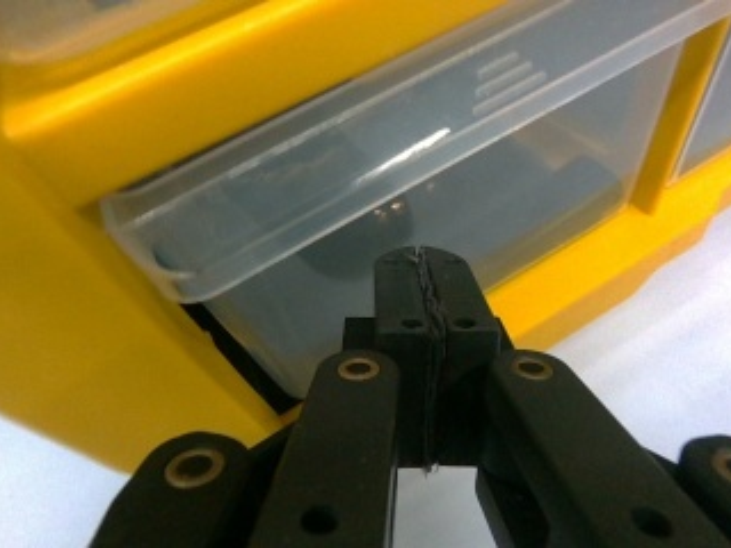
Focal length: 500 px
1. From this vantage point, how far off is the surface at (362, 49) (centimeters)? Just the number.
6.1
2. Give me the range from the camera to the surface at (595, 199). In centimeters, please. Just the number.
12.9
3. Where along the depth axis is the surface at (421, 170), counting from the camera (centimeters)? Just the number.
7.2
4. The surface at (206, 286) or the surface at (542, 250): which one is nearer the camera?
surface at (206, 286)
